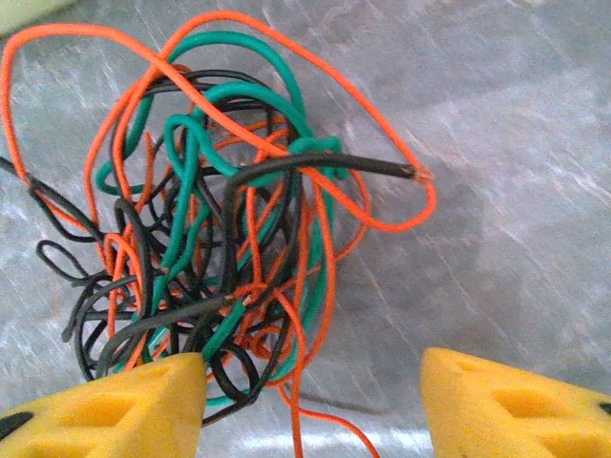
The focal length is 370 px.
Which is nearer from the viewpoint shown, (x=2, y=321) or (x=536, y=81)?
(x=536, y=81)

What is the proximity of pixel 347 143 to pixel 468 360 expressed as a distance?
70 millimetres

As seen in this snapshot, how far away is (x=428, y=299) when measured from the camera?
11.3 centimetres

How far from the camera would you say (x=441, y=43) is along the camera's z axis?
0.11 meters

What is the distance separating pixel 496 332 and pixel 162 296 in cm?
9.6

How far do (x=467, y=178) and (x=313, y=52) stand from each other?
0.06m

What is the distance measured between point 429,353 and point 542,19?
9.3 centimetres

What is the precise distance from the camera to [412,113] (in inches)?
4.36

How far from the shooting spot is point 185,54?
13.2cm

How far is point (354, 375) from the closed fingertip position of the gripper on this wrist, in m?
0.03

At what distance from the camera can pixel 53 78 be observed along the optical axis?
0.15 m

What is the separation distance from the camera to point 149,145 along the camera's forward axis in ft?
0.44

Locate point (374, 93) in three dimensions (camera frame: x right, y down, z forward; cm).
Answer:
(2.0, -4.1, 11.4)

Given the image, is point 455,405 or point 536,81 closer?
point 455,405

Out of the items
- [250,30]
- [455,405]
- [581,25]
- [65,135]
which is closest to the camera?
[455,405]

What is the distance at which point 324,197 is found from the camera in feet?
0.34

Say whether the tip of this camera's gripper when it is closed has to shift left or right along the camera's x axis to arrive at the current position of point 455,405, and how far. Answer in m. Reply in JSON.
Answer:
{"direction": "right", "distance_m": 0.028}

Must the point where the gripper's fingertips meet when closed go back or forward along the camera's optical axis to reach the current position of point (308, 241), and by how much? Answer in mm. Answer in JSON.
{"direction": "forward", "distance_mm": 18}

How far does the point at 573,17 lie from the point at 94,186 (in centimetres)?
16.8

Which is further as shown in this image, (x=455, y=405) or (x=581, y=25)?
(x=581, y=25)

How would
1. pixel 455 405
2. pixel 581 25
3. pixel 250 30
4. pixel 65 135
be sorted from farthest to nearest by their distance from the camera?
pixel 65 135
pixel 250 30
pixel 581 25
pixel 455 405

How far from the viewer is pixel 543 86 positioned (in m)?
0.10

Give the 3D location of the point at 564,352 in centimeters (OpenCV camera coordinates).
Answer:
(7.1, 3.5, 10.3)

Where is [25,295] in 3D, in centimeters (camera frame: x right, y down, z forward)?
(-12.6, 3.1, 16.4)

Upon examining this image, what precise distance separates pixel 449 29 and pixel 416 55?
0.01 m

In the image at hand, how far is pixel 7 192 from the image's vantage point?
0.16m

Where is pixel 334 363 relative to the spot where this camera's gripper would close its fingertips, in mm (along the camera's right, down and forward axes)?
(8, 10, 30)
